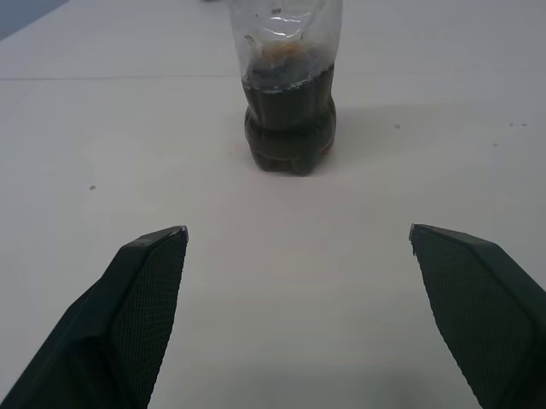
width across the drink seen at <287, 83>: 0.055 meters
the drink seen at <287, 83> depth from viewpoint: 0.180 meters
